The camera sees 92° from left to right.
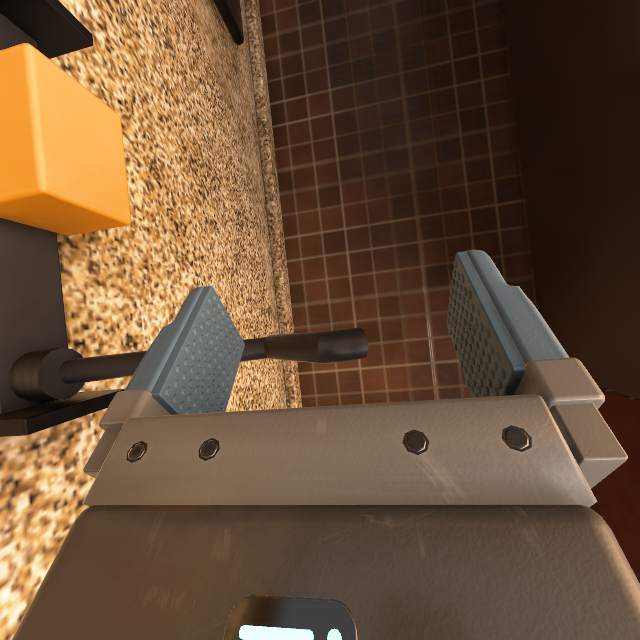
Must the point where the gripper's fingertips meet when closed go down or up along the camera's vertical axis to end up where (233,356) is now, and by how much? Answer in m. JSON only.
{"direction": "down", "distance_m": 0.023}

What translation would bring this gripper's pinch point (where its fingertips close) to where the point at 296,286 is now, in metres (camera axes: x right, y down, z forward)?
(-0.068, -0.082, 0.678)

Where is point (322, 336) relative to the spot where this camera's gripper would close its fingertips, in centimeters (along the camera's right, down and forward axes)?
(-0.5, 1.4, 1.5)

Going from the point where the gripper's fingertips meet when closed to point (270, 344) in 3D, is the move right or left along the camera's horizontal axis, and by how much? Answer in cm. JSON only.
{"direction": "left", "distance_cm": 3.6}

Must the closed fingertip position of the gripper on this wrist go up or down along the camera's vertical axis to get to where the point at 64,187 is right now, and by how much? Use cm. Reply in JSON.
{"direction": "up", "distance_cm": 5.8}

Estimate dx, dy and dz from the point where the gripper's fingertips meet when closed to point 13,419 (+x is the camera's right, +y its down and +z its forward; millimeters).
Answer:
(-145, 51, 8)

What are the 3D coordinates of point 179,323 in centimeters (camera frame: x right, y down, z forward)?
(-5.1, 0.1, 11.1)

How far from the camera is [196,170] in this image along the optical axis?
421mm

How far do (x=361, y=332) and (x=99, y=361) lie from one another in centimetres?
14.7

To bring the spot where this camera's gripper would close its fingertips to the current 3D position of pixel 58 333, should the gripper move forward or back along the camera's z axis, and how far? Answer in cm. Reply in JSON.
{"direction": "forward", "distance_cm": 5.5}

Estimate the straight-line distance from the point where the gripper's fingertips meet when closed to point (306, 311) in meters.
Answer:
0.675

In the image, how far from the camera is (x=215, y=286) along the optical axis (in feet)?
1.439

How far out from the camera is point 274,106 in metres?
0.814

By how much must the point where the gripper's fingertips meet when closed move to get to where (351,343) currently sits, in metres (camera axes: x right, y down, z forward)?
(0.009, 0.018, 0.016)

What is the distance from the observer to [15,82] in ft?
0.459

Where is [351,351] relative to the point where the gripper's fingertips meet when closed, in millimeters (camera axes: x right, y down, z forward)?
(9, 21, 16)

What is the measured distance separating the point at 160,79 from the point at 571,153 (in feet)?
1.960

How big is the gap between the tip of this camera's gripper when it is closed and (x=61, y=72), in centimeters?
18.1

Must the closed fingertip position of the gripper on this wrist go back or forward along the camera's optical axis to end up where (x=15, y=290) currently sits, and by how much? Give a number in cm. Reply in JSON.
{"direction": "forward", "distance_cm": 3.5}
